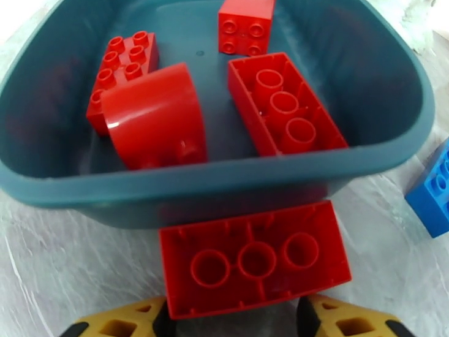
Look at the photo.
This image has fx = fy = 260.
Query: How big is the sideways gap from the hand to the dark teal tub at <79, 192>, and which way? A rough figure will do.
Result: Just about 3cm left.
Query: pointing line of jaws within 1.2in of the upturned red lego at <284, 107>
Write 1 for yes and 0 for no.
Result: 0
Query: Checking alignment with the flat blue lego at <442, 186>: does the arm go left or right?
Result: That's right.
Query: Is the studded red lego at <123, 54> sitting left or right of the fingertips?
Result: I'd say left.
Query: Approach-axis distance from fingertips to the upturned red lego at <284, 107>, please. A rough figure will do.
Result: It's 6cm.
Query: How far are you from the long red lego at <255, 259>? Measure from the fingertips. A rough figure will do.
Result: Distance is 3cm.
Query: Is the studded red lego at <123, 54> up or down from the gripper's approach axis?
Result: It's up in the gripper's frame.
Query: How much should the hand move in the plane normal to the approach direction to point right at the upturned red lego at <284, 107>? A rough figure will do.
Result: Move the gripper 2cm right and 6cm up.
